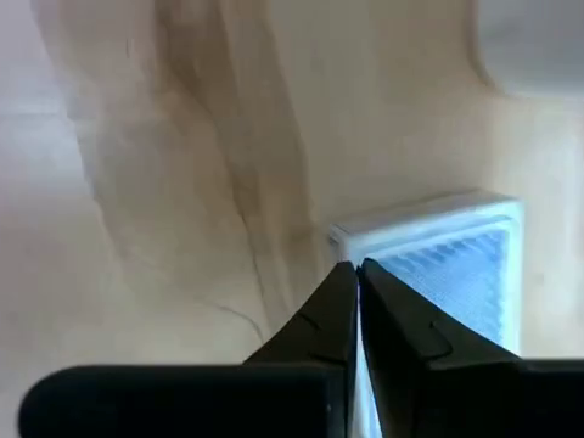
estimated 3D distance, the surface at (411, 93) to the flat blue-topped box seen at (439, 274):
0.064 meters
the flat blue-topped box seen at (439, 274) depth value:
0.130 meters
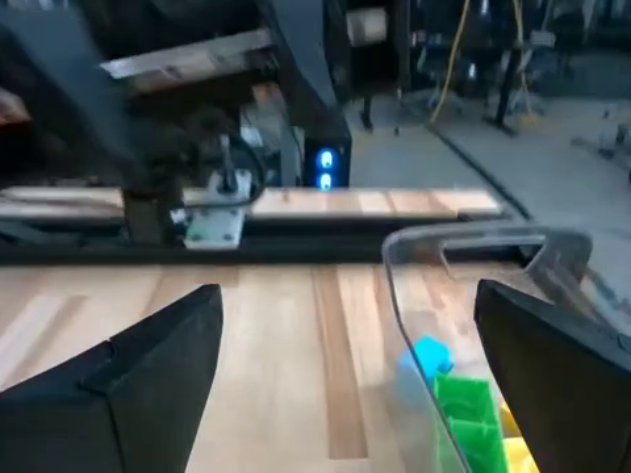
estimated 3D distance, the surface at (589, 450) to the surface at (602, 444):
0.004 meters
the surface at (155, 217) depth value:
0.391 meters
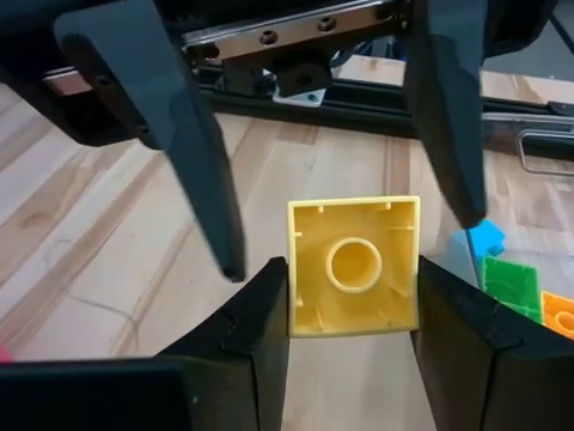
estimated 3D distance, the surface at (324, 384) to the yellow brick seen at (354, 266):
0.151 meters
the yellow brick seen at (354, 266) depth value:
0.091 meters
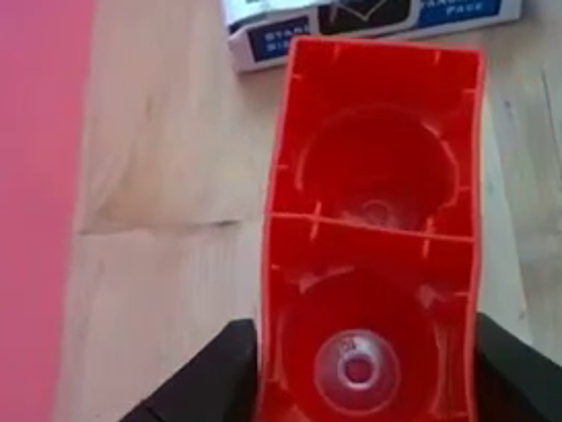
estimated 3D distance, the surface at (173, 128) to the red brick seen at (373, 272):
0.074 meters
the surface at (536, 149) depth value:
0.140 meters
